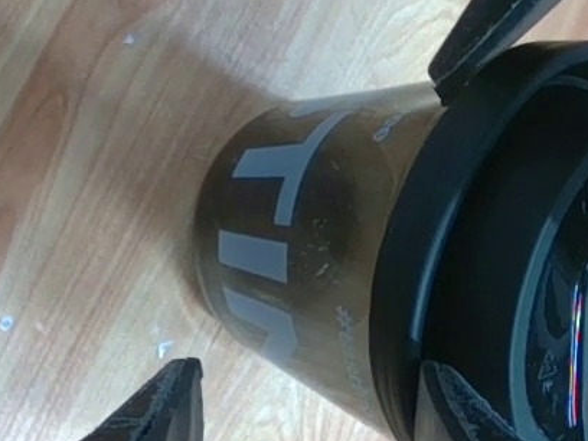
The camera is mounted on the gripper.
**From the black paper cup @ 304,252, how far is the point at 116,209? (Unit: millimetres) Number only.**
61

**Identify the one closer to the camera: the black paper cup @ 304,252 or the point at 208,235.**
black paper cup @ 304,252

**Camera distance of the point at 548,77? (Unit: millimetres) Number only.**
159

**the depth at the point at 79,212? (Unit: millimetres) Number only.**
213

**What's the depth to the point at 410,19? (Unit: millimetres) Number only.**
265

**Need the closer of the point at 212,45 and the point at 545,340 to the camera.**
point at 545,340

